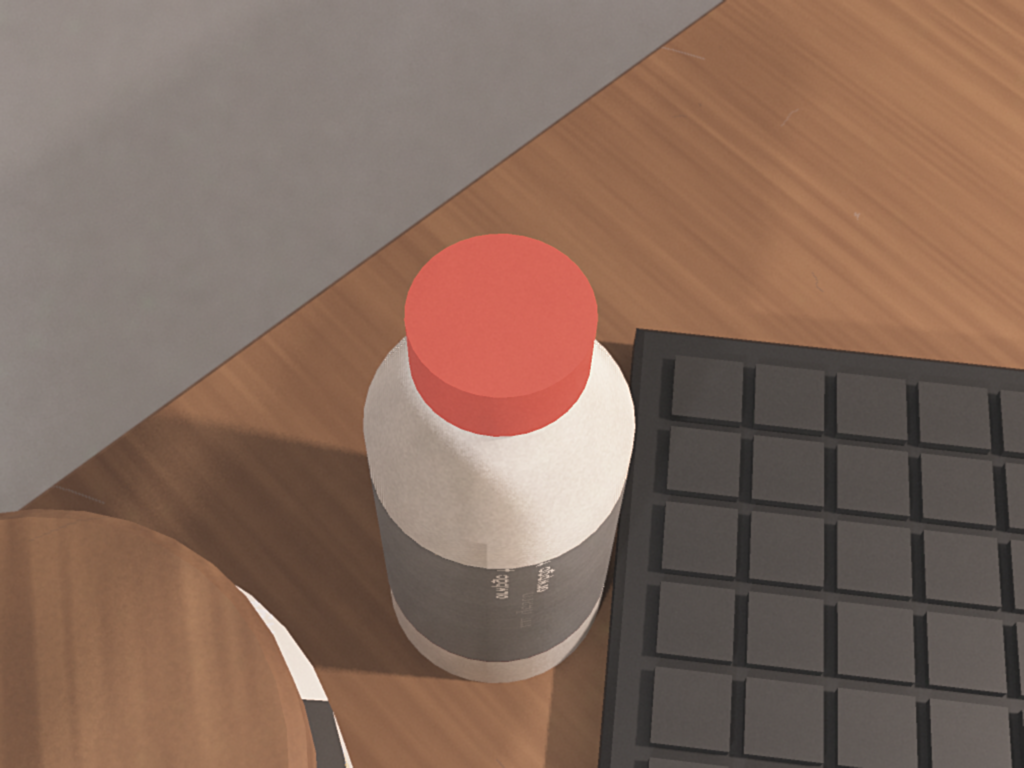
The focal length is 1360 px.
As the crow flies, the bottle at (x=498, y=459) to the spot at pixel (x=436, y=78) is one thousand one hundred twenty-one millimetres.
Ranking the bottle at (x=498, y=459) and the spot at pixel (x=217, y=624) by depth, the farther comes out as the bottle at (x=498, y=459).
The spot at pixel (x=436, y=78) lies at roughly one thousand two hundred ninety-seven millimetres from the camera.
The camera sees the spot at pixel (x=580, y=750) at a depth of two hundred ninety-two millimetres.
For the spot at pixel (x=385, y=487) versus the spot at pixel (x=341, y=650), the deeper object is the spot at pixel (x=341, y=650).
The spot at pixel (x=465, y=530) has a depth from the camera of two hundred twenty-nine millimetres.
